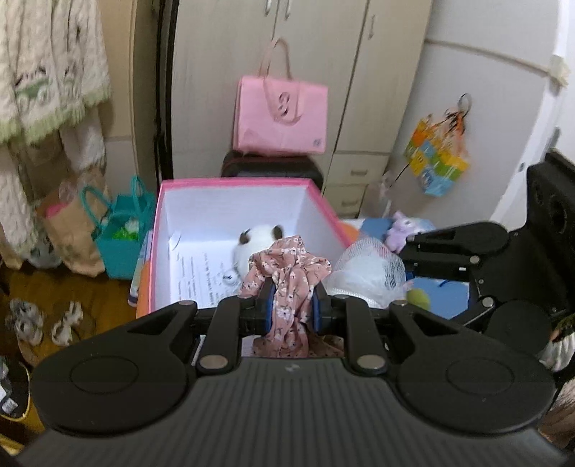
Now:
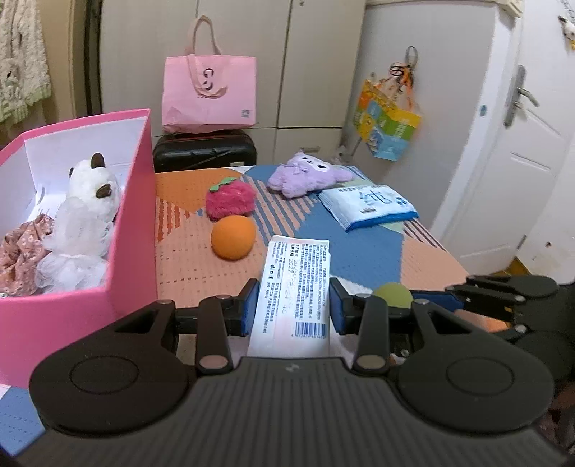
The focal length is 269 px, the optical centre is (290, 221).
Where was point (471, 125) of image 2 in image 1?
[510, 179]
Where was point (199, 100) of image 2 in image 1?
[275, 125]
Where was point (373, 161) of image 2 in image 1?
[419, 194]
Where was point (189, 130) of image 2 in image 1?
[262, 152]
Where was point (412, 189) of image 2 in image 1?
[451, 223]
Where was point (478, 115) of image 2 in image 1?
[517, 170]
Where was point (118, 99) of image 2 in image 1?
[185, 110]
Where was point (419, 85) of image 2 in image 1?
[469, 131]
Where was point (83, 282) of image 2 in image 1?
hidden
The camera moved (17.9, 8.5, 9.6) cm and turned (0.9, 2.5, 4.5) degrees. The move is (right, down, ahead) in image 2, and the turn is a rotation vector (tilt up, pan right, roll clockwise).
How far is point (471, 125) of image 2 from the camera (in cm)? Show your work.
In image 1: (510, 179)
Lens distortion: too large to triangulate
Depth: about 58.9 cm
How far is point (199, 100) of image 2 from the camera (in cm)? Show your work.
In image 1: (275, 125)
Lens distortion: too large to triangulate
Depth: about 76.5 cm
